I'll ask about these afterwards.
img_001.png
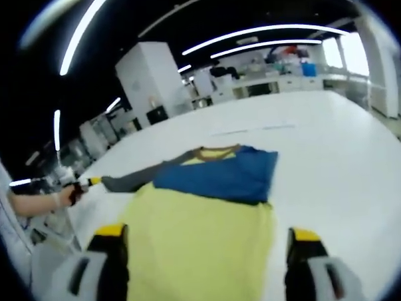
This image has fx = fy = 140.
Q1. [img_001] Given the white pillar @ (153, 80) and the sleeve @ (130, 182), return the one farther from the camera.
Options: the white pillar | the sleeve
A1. the white pillar

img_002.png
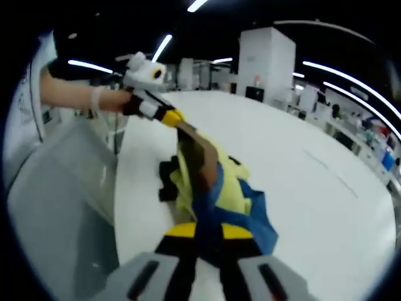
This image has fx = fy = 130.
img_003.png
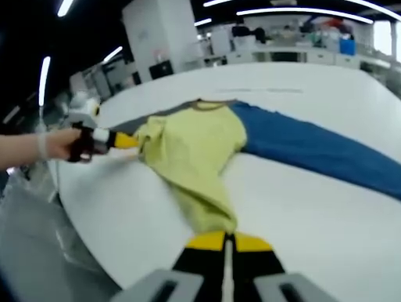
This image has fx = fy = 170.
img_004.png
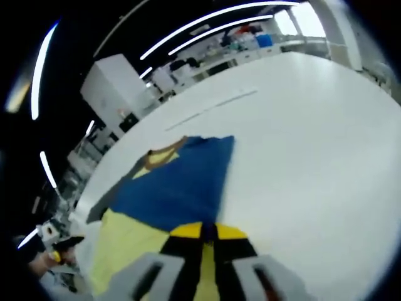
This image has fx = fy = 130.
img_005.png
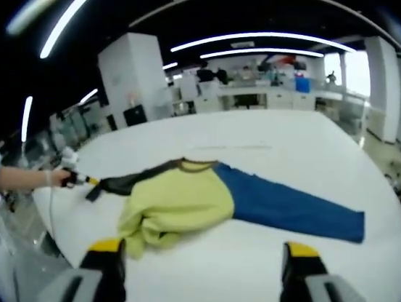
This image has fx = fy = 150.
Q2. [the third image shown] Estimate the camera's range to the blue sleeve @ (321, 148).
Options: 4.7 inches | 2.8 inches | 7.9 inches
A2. 7.9 inches

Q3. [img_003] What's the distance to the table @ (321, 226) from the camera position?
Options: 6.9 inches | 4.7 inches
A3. 4.7 inches

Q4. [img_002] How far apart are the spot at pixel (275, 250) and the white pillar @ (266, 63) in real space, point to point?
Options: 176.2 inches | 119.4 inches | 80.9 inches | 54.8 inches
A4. 119.4 inches

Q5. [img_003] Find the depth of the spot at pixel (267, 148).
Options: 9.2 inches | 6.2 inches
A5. 9.2 inches

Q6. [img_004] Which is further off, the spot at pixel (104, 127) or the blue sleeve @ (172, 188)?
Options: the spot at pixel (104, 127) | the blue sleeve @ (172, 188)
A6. the spot at pixel (104, 127)

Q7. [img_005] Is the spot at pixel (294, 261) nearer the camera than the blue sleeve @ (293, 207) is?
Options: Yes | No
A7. Yes

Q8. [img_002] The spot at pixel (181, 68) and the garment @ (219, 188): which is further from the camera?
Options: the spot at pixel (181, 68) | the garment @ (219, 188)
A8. the spot at pixel (181, 68)

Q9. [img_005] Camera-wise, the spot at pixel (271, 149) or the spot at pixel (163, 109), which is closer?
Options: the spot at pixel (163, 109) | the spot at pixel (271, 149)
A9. the spot at pixel (271, 149)

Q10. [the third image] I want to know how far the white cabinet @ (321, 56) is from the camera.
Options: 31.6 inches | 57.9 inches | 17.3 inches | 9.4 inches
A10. 57.9 inches

